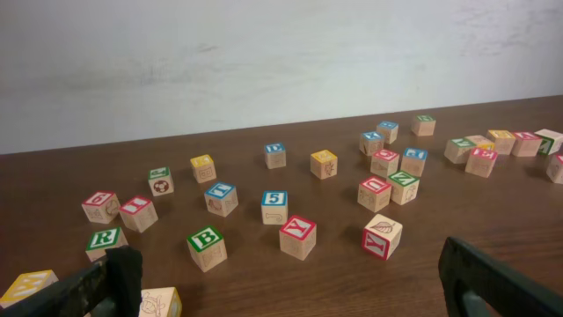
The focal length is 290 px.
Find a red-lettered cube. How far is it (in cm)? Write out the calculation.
Position in the image: (481, 159)
Edges: (477, 174), (485, 150)
Size in pixels = √((485 - 477)² + (174 - 150)²) = 25 px
Physical size ≈ 3.7 cm
Depth = focal length × physical size / size in pixels = 290 × 3.7 / 25 = 42.9 cm
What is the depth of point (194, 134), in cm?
61.4
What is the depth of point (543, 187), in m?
0.389
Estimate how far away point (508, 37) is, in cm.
60.7
